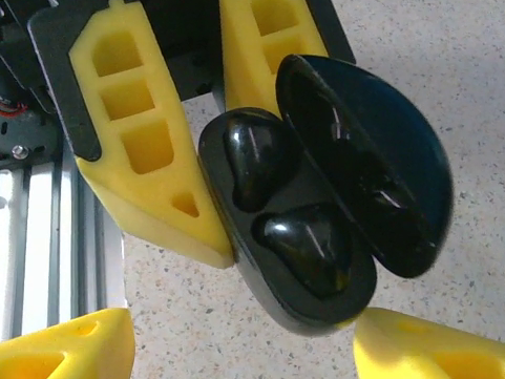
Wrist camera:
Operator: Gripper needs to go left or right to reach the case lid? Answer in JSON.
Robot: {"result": "right"}
